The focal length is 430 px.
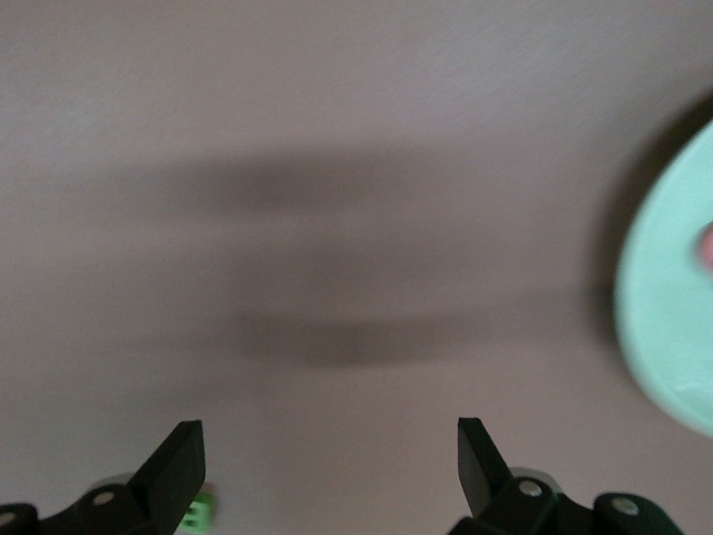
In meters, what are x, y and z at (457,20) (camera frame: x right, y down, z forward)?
(0.045, -0.113, 0.195)

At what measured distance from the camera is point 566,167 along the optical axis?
21.1cm

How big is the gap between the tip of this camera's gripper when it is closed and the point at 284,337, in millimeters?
99

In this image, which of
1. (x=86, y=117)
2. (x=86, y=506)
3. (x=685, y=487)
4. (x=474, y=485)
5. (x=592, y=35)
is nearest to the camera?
(x=86, y=506)

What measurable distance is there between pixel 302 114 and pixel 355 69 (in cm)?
3.3

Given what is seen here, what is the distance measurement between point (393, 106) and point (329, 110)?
32mm

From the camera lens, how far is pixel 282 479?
291 millimetres

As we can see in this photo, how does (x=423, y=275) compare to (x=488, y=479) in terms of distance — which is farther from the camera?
(x=423, y=275)

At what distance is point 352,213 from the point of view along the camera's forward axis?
228mm

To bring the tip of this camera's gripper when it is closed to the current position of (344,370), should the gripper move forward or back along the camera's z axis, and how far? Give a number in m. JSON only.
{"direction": "forward", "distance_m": 0.095}

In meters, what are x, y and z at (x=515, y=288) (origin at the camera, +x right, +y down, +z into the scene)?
(0.084, 0.010, 0.233)

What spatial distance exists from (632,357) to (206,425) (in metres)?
0.25

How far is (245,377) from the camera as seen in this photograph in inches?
10.50

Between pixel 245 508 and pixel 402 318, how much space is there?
185 millimetres

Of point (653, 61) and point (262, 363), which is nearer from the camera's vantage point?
point (653, 61)

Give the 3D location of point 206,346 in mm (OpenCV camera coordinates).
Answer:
(-93, 47, 262)

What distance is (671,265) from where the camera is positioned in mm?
216

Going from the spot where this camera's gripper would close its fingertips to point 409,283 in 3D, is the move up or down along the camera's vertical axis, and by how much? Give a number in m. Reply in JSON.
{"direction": "up", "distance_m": 0.052}

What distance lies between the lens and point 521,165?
21.2 centimetres

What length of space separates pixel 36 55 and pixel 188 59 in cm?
8.0

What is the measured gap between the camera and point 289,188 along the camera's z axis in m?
0.23

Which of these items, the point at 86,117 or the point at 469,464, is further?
the point at 86,117

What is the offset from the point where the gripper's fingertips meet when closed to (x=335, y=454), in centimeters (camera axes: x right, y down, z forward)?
(-0.4, 6.1, 11.6)

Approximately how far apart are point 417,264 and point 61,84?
20.7 centimetres

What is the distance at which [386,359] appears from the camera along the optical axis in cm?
25.4

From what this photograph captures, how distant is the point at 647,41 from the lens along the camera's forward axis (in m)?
0.19

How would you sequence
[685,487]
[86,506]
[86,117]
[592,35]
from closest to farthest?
[86,506], [592,35], [86,117], [685,487]
